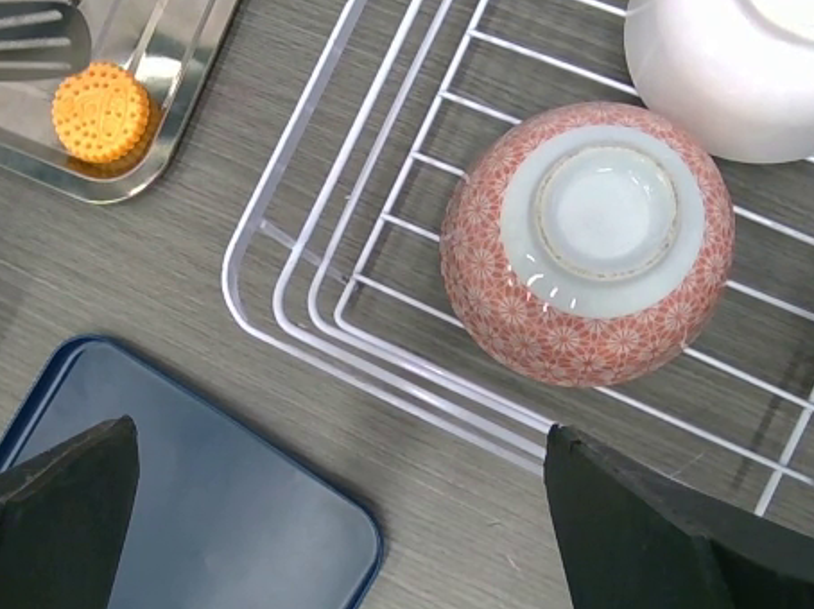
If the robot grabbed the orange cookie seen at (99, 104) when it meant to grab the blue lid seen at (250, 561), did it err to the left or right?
left
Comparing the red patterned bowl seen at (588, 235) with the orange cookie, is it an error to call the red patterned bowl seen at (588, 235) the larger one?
no
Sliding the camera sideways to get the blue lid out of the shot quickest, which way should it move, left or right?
right
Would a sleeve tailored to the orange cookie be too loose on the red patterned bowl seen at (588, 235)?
no
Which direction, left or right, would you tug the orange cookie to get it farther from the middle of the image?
left
